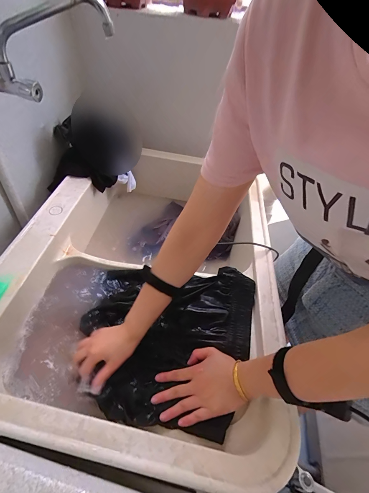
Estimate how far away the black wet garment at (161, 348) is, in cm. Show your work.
Edge pixels: (222, 267), (221, 445)
Actual span ≈ 35.1 cm
Apparent span = √((222 − 221)² + (445 − 267)²) = 178 px
Focal length ≈ 240 px
Depth = focal length × actual span ÷ apparent span = 240 × 35.1 ÷ 178 = 47.3 cm
